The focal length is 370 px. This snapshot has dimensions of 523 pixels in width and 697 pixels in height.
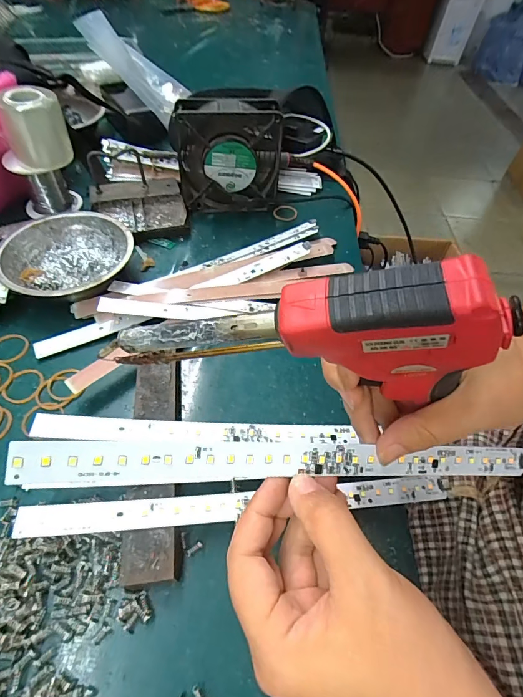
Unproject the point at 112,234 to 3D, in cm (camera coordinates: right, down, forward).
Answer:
(-16.5, -12.8, 40.7)

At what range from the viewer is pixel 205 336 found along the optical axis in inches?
6.91

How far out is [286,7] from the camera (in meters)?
1.305

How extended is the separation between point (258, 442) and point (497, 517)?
181 mm

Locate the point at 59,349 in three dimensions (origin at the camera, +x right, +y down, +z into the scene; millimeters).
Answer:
(-184, 0, 336)

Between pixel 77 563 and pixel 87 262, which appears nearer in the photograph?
pixel 77 563

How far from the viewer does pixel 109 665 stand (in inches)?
8.41

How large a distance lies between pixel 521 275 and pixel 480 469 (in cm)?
158.6

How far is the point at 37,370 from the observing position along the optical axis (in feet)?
1.065

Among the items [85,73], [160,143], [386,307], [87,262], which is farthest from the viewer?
[85,73]

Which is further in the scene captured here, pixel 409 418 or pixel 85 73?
pixel 85 73

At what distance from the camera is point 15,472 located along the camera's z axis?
15.2 cm

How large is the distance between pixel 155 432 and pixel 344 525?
0.160 m

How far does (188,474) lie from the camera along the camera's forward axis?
178 millimetres

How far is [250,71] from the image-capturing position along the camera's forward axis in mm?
910

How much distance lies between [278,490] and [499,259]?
6.564 feet

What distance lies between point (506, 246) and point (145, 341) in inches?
80.75

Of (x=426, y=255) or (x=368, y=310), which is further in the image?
(x=426, y=255)

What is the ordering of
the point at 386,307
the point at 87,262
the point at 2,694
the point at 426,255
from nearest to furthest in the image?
the point at 386,307 < the point at 2,694 < the point at 87,262 < the point at 426,255

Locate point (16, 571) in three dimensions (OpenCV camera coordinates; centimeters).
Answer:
(-14.9, 13.5, 22.8)

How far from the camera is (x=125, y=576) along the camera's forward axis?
0.729 ft

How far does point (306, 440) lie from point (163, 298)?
0.615 ft

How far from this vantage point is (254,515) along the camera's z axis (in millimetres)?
186
